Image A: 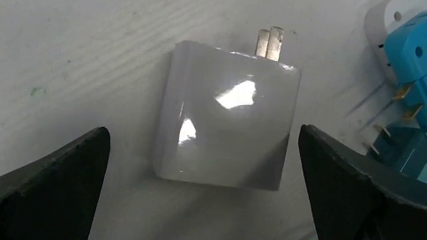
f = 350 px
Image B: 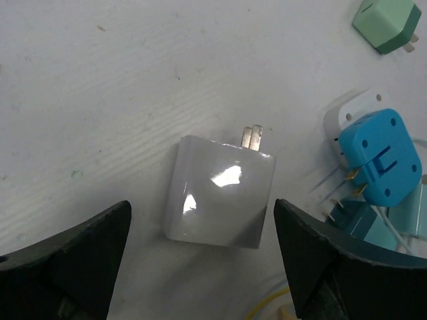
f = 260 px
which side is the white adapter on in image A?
right
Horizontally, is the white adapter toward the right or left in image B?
right
